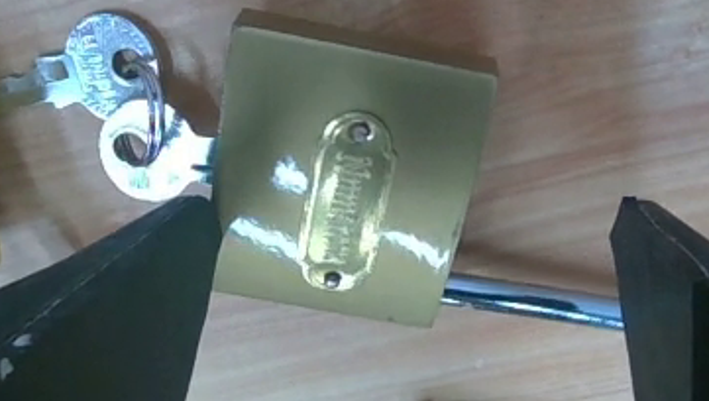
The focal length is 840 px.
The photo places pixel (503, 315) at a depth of 18.0 centimeters.
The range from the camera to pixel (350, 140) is 14.3 centimeters.
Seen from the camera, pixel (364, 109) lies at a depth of 14.2 centimeters.
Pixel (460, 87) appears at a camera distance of 13.9 centimeters.
